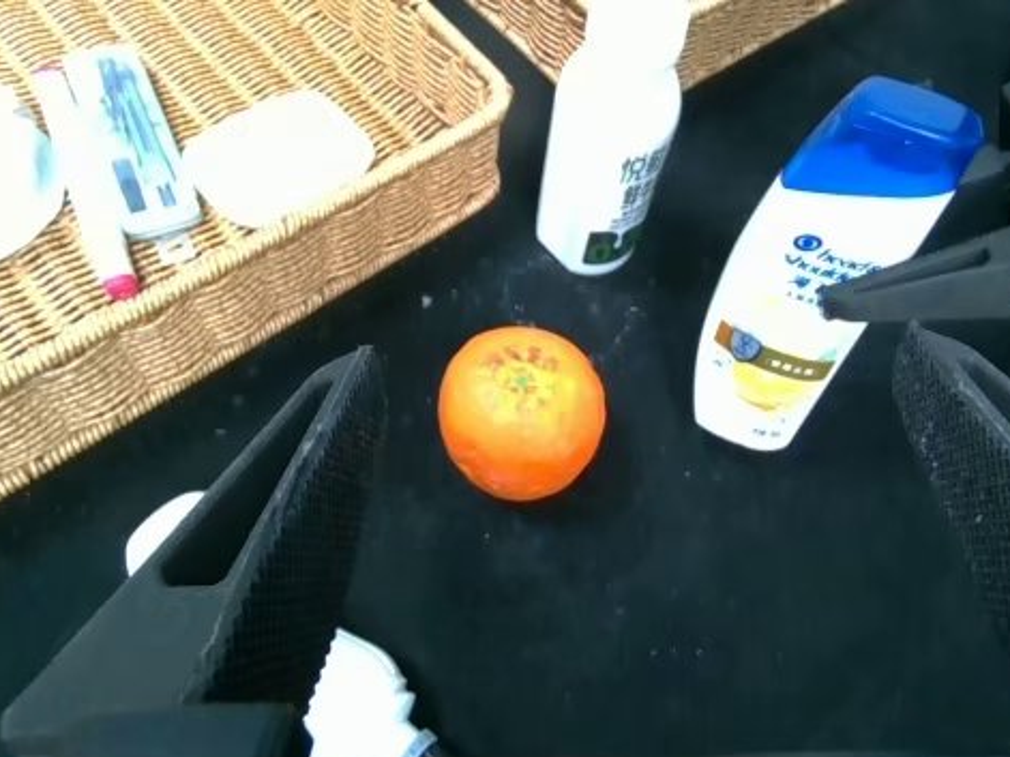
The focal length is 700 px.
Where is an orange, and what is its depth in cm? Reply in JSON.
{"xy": [522, 395], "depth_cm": 27.4}
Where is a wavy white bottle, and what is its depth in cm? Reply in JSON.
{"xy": [618, 99], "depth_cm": 29.8}
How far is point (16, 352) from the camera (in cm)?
31.1
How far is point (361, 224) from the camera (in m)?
0.334
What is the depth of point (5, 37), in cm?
39.5
